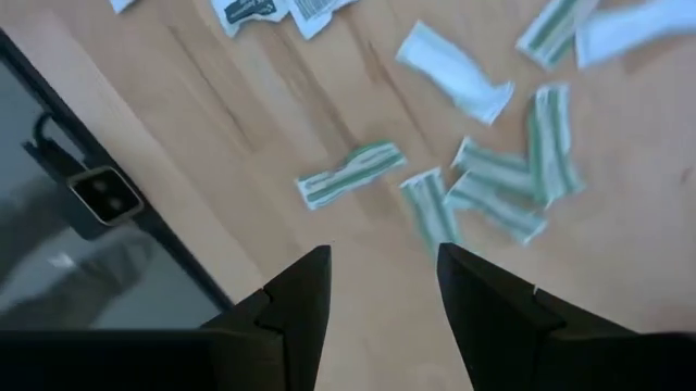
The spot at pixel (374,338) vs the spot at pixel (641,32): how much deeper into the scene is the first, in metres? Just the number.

0.105

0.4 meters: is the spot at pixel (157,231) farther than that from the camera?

No

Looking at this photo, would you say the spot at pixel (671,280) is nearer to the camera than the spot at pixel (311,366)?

No

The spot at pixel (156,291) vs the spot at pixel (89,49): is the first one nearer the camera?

No

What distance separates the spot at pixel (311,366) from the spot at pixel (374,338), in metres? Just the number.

0.278

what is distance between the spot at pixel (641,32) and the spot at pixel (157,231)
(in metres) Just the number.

0.396

